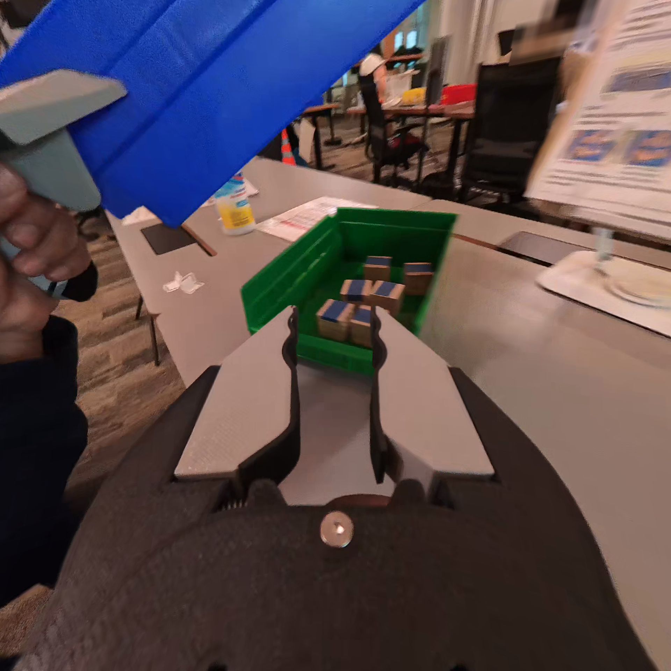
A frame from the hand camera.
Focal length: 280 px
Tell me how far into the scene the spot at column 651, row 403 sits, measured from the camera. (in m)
0.288 metres
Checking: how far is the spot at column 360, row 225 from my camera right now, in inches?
20.2 inches
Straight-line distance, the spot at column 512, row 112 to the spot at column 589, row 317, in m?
1.932 metres
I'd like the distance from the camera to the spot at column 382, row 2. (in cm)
17.8 centimetres
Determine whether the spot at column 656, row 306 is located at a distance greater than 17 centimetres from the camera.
yes
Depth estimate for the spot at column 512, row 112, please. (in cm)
165.4 centimetres
